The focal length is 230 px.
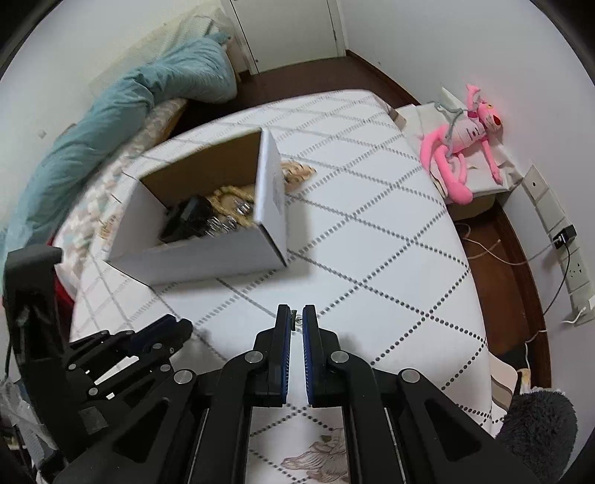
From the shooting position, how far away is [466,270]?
0.164m

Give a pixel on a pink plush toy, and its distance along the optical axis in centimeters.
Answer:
(459, 146), 51.1 centimeters

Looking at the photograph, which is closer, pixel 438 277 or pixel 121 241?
pixel 438 277

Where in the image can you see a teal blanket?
(123,108)

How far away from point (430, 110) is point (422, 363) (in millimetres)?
845

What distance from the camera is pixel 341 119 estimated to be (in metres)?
0.298

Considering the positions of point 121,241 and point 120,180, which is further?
point 120,180

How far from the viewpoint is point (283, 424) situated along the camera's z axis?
5.69 inches

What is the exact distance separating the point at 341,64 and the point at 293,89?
651 mm

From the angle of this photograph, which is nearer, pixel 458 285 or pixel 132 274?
pixel 458 285

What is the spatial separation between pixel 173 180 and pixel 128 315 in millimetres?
179

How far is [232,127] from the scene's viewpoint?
35.3cm

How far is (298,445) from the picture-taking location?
133 mm

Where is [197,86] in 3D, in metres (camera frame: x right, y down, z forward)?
(-0.424, -0.716, 0.726)

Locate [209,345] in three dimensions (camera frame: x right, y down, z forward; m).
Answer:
(-0.079, 0.084, 0.188)

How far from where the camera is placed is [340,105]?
0.319 metres

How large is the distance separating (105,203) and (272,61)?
209.6 centimetres

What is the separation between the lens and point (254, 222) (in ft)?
0.476

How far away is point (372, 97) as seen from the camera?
0.318 metres
